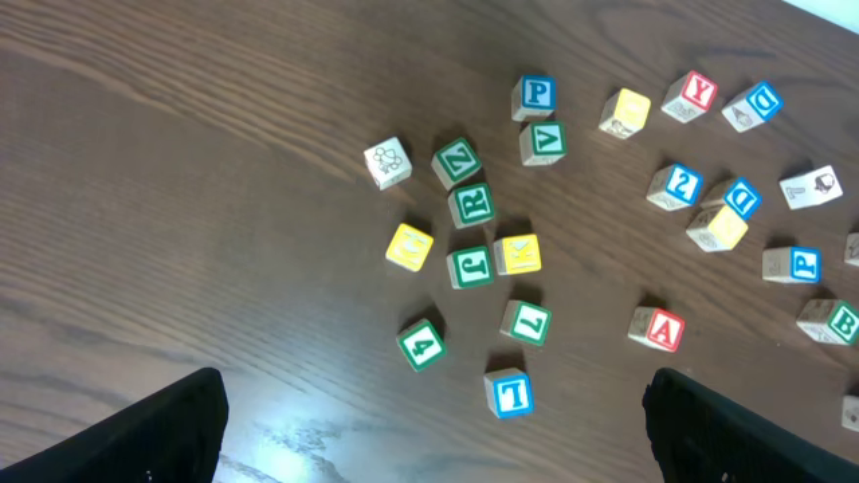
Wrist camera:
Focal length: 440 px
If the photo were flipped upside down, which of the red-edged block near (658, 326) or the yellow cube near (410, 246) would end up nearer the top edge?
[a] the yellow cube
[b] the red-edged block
b
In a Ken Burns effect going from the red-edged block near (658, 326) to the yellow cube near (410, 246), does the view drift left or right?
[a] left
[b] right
a
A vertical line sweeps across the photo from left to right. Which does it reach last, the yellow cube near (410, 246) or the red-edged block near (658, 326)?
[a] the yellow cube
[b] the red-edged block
b
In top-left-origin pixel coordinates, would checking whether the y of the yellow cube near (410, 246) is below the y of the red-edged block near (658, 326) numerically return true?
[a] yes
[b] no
a
